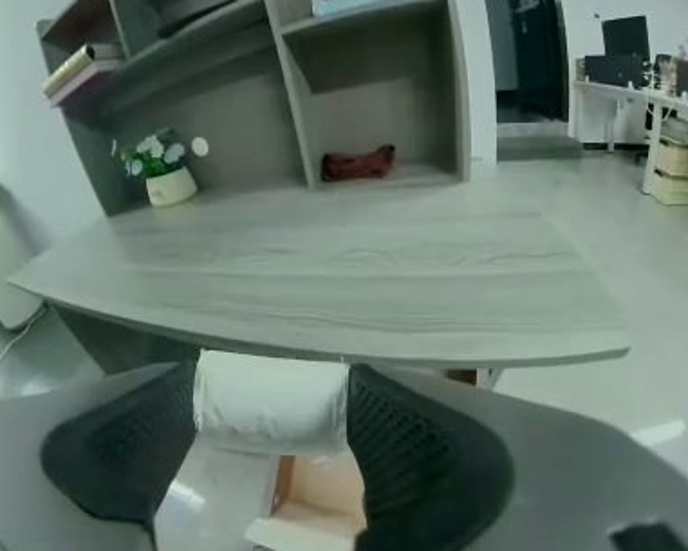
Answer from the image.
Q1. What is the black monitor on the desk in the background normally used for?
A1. Displaying a computer's output

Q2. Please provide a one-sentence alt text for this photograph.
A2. A gripper holds a white object in front of a pale wood-grain desk with shelves, in a room with a white floor.

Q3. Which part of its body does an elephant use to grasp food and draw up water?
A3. An elephant uses its trunk to grasp food and draw up water.

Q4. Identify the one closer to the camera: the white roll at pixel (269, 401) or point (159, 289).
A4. the white roll at pixel (269, 401)

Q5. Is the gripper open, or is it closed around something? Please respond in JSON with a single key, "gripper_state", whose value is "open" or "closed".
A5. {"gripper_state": "closed"}

